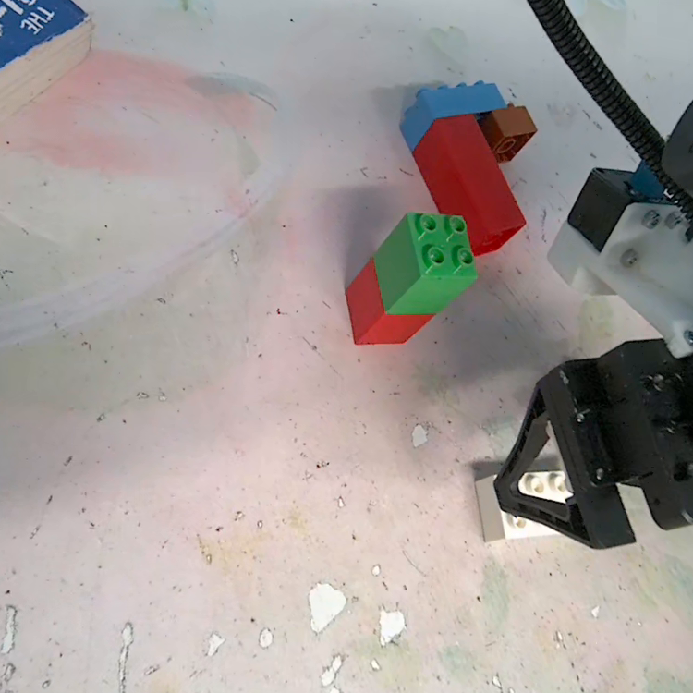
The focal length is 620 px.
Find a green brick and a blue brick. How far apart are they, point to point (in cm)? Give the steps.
Green brick: pixel (428, 272), depth: about 28.6 cm
Blue brick: pixel (470, 99), depth: about 40.0 cm
Offset in the image plane: about 12.7 cm
Depth offset = 40.0 - 28.6 = 11.4 cm
Straight-line distance = sqrt(offset in the image plane^2 + depth offset^2) = sqrt(12.7^2 + 11.4^2) = 17.1 cm
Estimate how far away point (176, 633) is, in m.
0.269
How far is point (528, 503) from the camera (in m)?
0.272
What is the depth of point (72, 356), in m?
0.289
